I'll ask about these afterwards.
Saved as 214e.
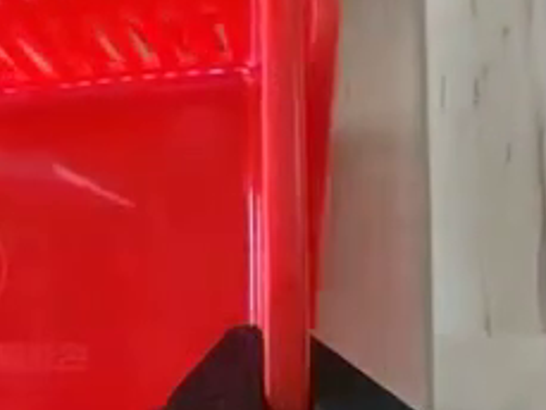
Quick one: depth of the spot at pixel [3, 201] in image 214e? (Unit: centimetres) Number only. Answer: 19.7
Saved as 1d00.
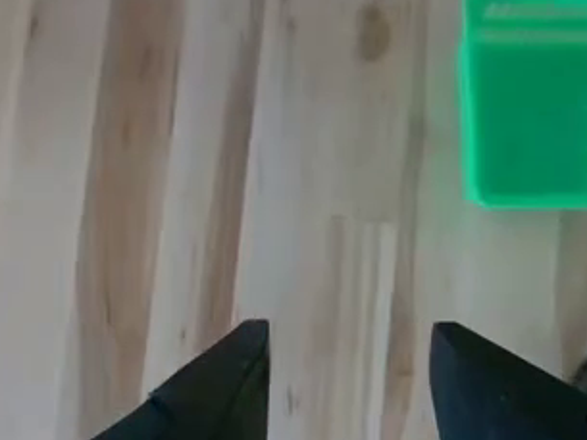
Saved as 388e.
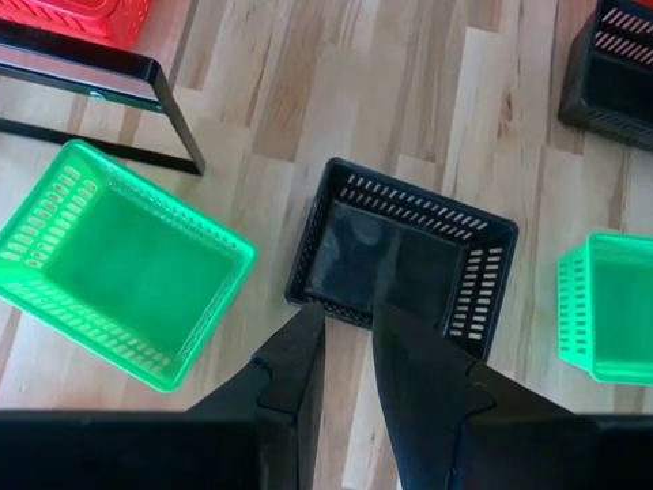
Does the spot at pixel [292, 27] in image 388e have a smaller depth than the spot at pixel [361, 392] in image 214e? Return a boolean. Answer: False
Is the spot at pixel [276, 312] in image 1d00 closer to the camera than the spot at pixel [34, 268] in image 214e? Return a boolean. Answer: False
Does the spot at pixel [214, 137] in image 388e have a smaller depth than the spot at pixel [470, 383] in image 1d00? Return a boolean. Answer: False
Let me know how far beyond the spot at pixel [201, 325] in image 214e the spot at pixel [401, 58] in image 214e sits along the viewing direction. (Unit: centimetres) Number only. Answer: 17.0
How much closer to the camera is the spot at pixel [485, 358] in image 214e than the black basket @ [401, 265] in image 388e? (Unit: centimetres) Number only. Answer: 6.9
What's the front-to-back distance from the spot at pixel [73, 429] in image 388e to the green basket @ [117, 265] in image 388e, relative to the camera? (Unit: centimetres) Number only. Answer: 30.9
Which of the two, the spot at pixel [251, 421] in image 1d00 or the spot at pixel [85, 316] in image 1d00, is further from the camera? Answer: spot at pixel [85, 316] in image 1d00
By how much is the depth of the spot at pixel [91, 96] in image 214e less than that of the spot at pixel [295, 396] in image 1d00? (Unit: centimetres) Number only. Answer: 14.3
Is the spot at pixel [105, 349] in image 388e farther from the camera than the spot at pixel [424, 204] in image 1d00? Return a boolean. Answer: False
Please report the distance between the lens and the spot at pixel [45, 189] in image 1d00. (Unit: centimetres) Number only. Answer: 34.8
